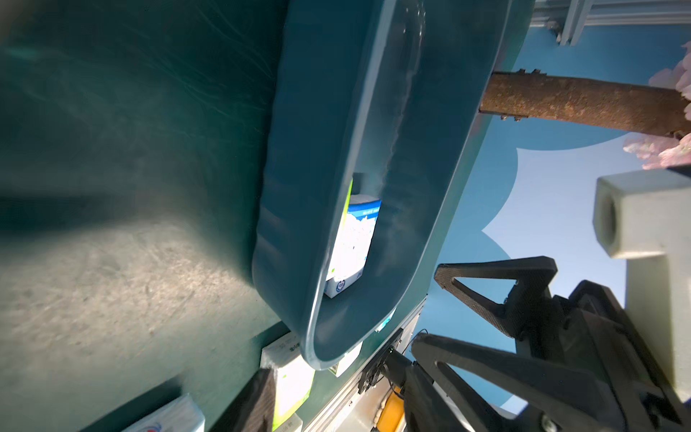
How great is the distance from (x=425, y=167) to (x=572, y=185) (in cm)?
54.5

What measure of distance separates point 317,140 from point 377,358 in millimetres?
528

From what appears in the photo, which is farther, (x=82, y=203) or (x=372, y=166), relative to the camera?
(x=372, y=166)

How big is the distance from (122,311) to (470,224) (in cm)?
71.1

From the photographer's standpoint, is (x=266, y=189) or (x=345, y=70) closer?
(x=345, y=70)

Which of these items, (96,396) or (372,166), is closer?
(96,396)

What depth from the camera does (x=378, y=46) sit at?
0.074 m

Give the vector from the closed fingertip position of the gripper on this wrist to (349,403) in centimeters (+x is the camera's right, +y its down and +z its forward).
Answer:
(1.8, 27.3, 39.4)

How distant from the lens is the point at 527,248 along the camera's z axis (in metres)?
0.605

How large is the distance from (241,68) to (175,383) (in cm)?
16.5

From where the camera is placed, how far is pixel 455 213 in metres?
0.669

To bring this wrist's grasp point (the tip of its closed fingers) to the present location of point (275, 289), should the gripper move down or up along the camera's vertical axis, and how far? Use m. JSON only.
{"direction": "up", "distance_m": 0.022}

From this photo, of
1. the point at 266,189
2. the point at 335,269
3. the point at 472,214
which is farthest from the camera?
the point at 472,214

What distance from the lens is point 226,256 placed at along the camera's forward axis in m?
0.138

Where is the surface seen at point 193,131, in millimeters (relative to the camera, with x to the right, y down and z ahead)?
(-62, -40, 101)

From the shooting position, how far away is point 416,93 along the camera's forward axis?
0.689ft

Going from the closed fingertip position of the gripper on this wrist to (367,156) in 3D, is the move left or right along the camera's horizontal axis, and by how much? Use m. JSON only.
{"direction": "right", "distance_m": 0.023}

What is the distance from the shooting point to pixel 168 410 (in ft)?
0.457

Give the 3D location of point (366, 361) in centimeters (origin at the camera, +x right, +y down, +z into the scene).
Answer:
(5.2, 24.2, 48.6)

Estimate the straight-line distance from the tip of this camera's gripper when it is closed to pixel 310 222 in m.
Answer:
0.057

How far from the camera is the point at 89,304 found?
9.6cm

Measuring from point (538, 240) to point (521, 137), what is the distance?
0.775 feet

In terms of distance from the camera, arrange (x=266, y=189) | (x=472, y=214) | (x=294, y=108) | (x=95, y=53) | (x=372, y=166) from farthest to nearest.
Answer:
1. (x=472, y=214)
2. (x=372, y=166)
3. (x=266, y=189)
4. (x=294, y=108)
5. (x=95, y=53)

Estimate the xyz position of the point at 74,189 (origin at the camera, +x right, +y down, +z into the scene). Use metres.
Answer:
(-0.089, -0.014, 0.080)

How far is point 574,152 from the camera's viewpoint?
0.525 meters

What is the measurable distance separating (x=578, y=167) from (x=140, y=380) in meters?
0.769

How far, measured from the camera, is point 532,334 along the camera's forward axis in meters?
0.179
